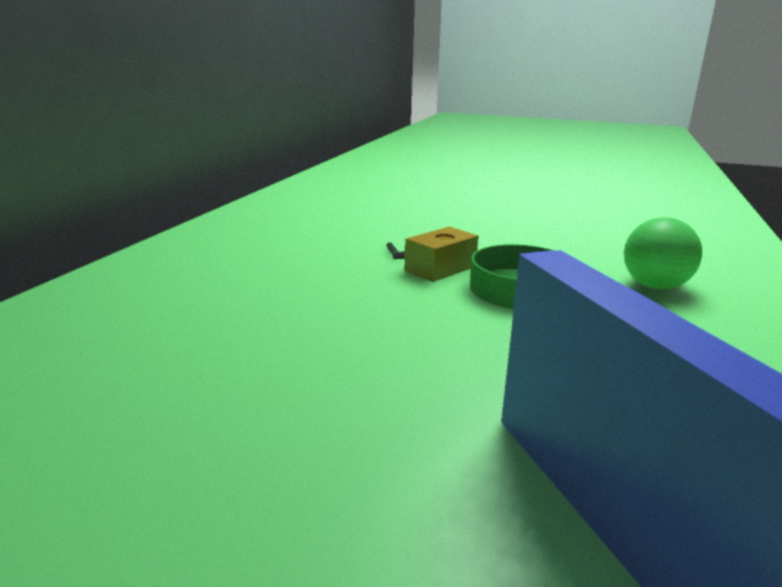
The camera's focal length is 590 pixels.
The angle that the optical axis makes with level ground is 24°.
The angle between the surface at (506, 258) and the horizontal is 90°.
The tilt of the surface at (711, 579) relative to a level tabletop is 90°.
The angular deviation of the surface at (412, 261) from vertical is 0°.
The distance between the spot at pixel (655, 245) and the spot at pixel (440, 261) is 19.0 centimetres.
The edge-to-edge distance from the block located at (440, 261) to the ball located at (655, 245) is 13.6 centimetres.
